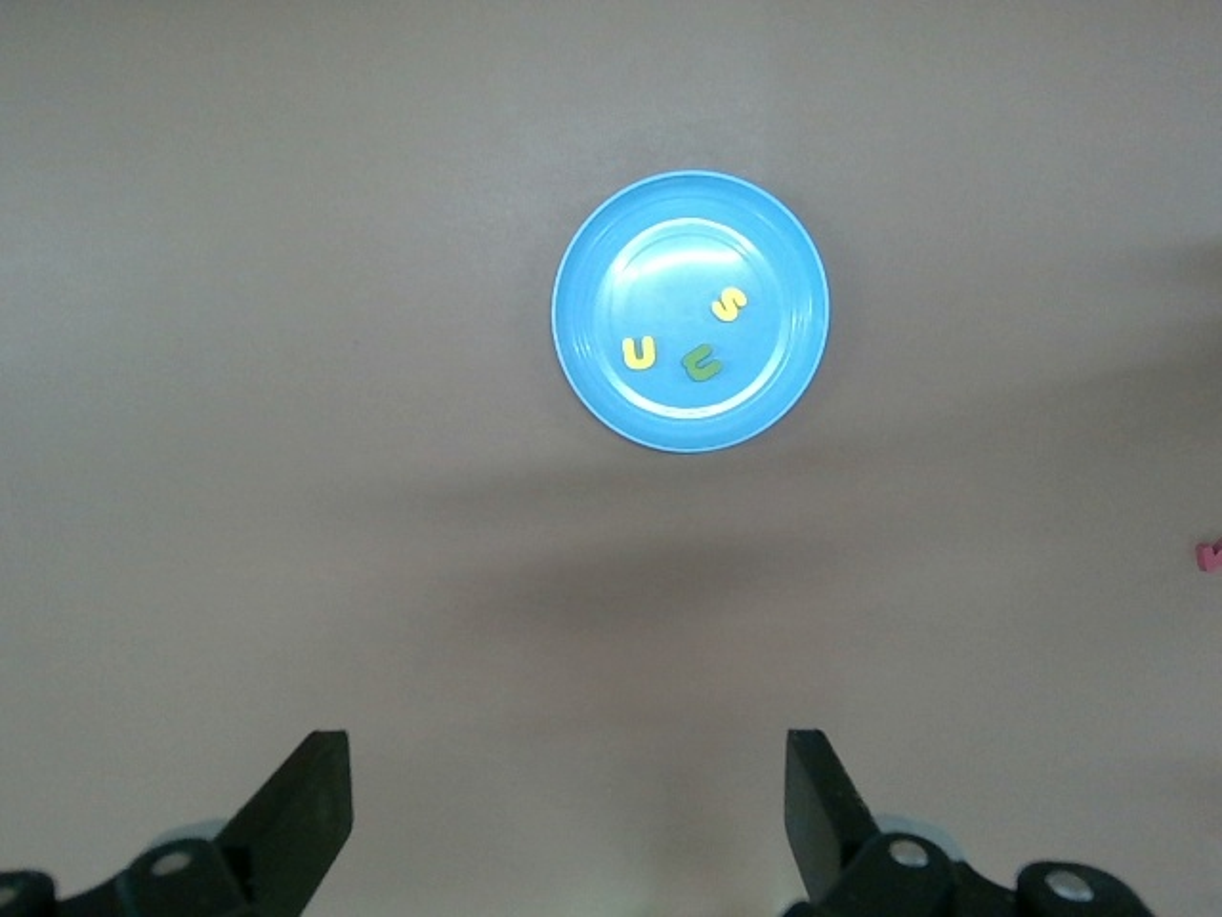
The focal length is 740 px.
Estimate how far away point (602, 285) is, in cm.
53.8
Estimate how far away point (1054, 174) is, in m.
0.53
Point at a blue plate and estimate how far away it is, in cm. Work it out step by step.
Position in the image: (694, 312)
Edge pixels: (565, 375), (816, 249)
Span in pixels = sqrt((816 - 565)**2 + (375 - 249)**2) = 281 px
Physical span ~ 19.8 cm
Distance = focal length * physical span / span in pixels = 740 * 19.8 / 281 = 52.1 cm
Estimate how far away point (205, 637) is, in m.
0.61
